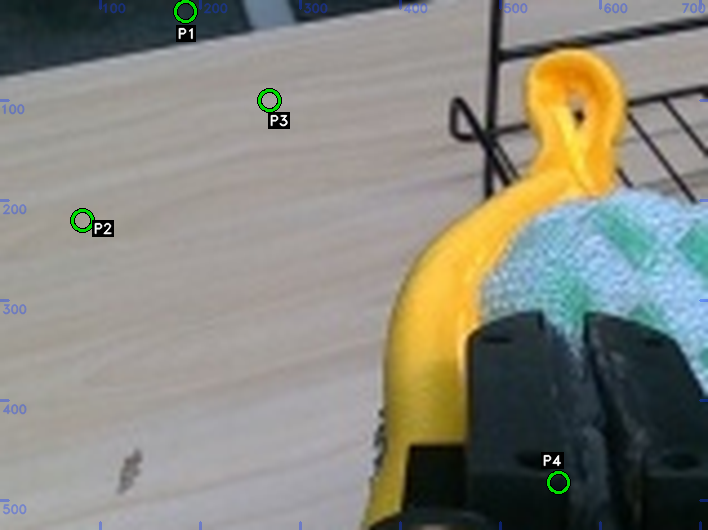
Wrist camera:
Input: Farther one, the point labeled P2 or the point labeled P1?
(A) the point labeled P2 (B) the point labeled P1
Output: (B)
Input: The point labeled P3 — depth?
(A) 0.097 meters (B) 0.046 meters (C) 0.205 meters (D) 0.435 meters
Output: (D)
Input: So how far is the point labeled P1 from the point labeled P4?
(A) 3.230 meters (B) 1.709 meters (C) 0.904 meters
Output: (B)
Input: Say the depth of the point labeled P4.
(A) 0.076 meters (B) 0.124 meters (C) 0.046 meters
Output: (A)
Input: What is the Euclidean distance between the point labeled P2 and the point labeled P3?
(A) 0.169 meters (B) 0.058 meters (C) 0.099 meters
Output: (C)
